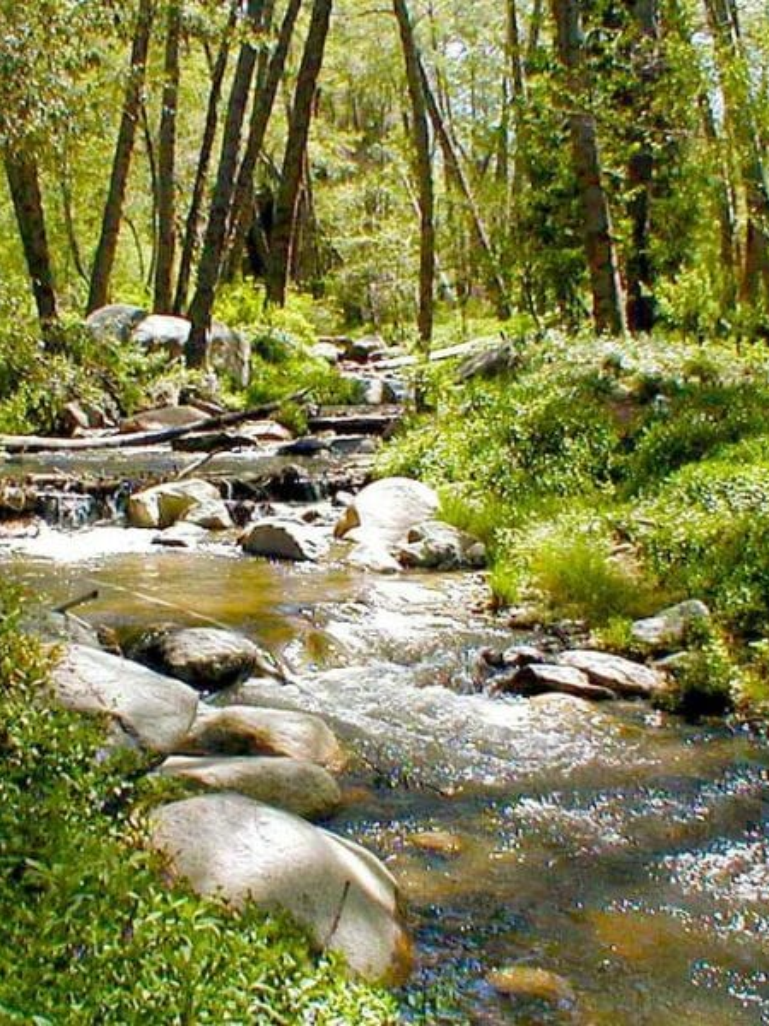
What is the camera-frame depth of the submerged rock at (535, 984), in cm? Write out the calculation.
Edges: (486, 976), (572, 990)
Physical size parallel to the image plane ≈ 32.9 cm
Apparent size = √((572 − 486)² + (990 − 976)²) = 87 px
Focal length ≈ 1190 px
Depth = focal length × physical size / apparent size = 1190 × 32.9 / 87 = 450.0 cm
